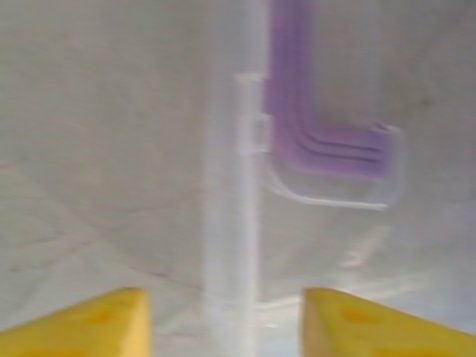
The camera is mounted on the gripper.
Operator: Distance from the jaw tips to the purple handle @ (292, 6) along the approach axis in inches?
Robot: ~5.0 inches
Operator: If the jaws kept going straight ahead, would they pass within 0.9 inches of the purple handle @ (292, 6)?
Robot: no
